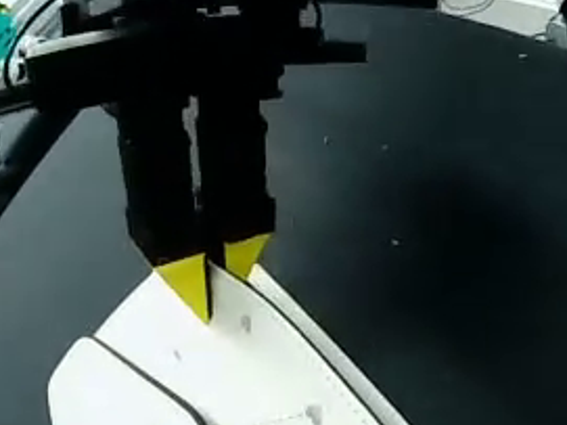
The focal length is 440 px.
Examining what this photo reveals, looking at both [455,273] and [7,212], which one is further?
[7,212]

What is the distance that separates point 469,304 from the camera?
0.164 metres

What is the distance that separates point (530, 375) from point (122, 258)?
28.2cm

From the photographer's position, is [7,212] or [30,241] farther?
[7,212]

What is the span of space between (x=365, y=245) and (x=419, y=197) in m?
0.036

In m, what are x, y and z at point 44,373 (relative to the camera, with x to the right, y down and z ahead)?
(-0.189, 0.122, 0.298)

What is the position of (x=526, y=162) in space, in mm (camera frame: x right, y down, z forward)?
(113, -29, 186)

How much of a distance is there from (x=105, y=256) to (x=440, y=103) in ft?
0.881

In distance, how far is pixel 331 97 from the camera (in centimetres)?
28.7

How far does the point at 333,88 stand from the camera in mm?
292

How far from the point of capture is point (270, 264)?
23.2cm

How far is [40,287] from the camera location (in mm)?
381

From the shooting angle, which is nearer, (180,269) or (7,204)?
(180,269)

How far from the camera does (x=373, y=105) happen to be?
0.858 feet

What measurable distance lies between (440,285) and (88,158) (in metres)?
0.436

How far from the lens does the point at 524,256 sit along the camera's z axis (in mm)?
163

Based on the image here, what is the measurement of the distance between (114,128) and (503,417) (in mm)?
481

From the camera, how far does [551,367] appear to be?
0.435 ft

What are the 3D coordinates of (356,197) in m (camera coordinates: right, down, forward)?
(0.038, -0.008, 0.228)

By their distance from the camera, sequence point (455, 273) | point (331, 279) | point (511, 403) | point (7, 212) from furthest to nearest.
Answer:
point (7, 212), point (331, 279), point (455, 273), point (511, 403)

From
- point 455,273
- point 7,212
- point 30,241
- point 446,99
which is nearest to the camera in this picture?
point 455,273

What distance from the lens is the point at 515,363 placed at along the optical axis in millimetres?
141
